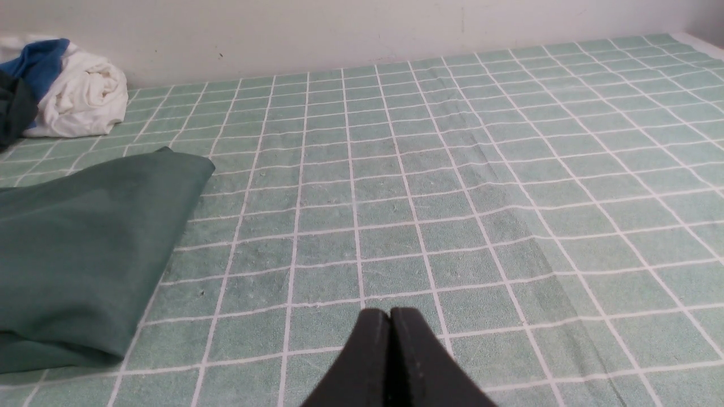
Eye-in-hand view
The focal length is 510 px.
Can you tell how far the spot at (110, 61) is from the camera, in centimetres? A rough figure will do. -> 73 centimetres
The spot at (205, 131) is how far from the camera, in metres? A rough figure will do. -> 0.59 metres
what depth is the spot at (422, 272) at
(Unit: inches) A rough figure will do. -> 14 inches
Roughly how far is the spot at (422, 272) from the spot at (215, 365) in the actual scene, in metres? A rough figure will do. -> 0.15 metres
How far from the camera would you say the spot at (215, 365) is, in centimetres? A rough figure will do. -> 30 centimetres
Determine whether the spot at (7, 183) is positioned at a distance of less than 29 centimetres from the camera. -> no
